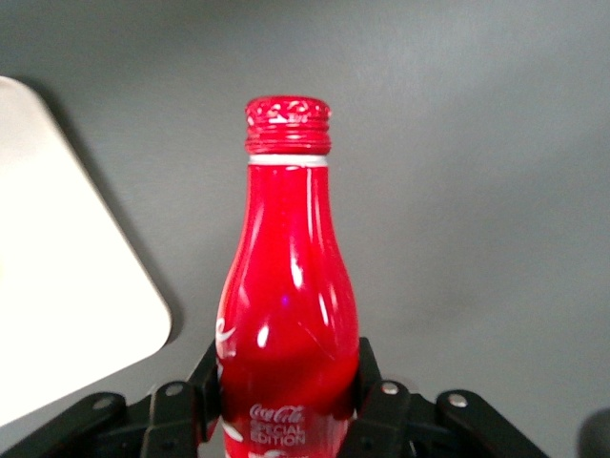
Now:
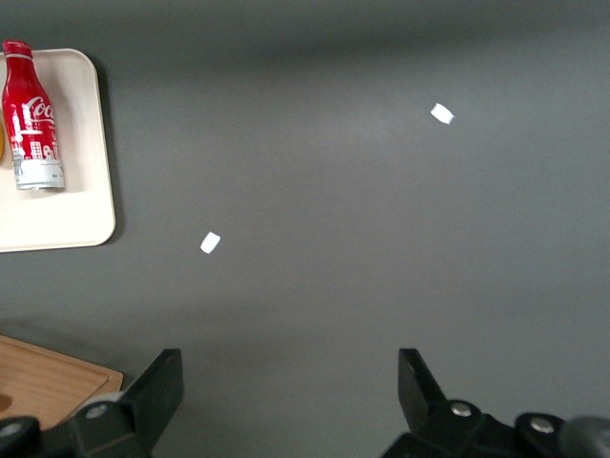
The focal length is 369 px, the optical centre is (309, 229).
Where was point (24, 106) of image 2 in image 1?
out of view
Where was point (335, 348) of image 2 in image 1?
[548, 357]
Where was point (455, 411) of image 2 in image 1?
on the gripper
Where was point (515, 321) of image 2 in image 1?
out of view
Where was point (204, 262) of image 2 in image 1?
hidden
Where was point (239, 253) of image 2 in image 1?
[361, 278]
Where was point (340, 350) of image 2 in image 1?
[556, 357]
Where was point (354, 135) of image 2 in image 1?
[475, 21]
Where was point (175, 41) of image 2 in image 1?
out of view
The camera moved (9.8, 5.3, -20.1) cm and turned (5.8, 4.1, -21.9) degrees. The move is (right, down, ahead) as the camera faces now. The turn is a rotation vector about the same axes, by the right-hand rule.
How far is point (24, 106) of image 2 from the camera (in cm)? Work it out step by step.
In image 1: out of view, so can't triangulate
Depth ≈ 46.3 cm
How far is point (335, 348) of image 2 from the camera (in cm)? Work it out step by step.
In image 1: (548, 357)
Lens distortion: small
Corrected for the turn = (548, 357) rotated by (-5.8, -4.1, 21.9) degrees = (452, 472)
Disparity in y = 472 - 348 = 124 px
Pixels from centre = 472 - 229 = 243 px
Depth = (focal length * move down - pixels from centre * move ahead) / disparity = (369 * 5.3 - 243 * (-20.1)) / 124 = (1955.7 - (-4884.3)) / 124 = 6840 / 124 = 55.2 cm
